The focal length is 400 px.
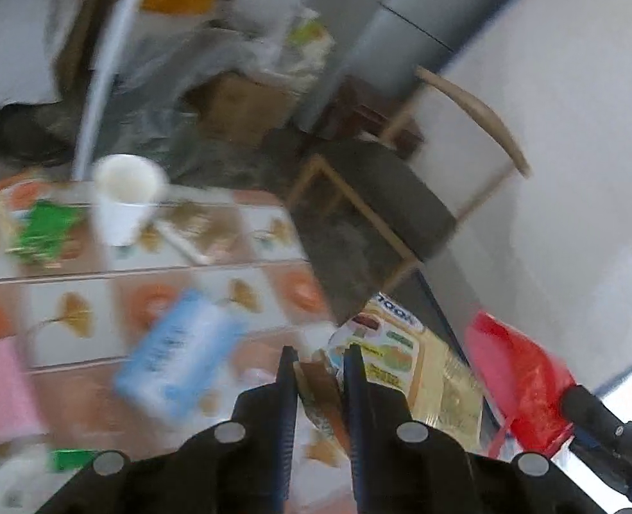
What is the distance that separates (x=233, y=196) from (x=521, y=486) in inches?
21.68

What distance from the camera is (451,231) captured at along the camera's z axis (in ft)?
3.578

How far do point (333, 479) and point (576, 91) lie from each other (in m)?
1.507

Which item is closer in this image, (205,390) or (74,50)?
(205,390)

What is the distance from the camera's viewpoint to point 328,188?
152.9 cm

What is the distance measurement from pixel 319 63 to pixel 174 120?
815 mm

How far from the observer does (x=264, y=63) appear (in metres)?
1.366

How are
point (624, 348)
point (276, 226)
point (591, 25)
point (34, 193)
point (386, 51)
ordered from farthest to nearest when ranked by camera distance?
1. point (386, 51)
2. point (591, 25)
3. point (624, 348)
4. point (276, 226)
5. point (34, 193)

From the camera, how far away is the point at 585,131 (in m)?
1.125

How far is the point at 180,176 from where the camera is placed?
1.237 m

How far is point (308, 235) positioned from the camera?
1.425 m

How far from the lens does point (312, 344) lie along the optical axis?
47.1 cm

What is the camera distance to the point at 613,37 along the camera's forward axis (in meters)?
1.015

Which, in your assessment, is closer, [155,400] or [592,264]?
[155,400]

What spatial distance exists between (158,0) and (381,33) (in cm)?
95.6

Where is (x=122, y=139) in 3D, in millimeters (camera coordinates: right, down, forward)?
(-576, -351, 1040)

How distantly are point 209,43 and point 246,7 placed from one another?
0.817 meters

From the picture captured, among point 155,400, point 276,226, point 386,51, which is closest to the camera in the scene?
point 155,400

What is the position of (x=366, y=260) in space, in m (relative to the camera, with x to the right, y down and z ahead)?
(0.193, 0.012, 1.512)

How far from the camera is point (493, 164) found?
4.613 ft

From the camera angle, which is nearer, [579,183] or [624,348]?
[624,348]

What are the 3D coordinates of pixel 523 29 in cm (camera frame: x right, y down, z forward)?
(88.7, -98.5, 131.5)

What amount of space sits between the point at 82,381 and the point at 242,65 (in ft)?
4.263
